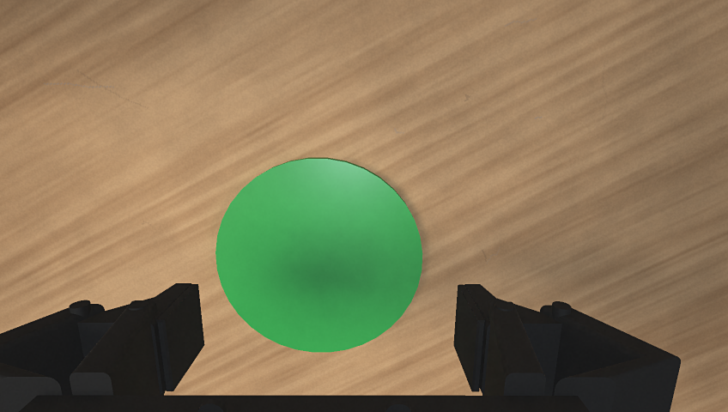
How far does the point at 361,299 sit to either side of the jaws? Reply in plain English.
About 1.0 cm right, I think.
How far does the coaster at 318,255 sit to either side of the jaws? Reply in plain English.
About 0.8 cm left, I think.
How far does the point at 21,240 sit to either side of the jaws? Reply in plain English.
About 13.5 cm left, I think.
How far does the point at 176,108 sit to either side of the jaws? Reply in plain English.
About 6.3 cm left, I think.
